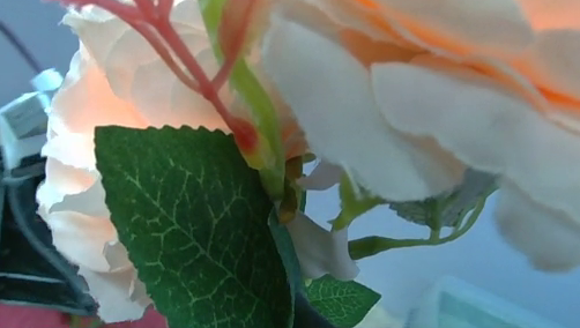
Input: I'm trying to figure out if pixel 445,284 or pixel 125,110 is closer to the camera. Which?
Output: Pixel 125,110 is closer to the camera.
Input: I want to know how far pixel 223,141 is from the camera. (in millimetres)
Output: It's about 68mm away.
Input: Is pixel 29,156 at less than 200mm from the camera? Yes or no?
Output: no
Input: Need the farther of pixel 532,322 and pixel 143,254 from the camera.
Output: Pixel 532,322 is farther.
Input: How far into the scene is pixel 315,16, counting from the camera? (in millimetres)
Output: I'd say 62mm.
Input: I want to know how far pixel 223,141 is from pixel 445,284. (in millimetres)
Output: I'd say 679mm.
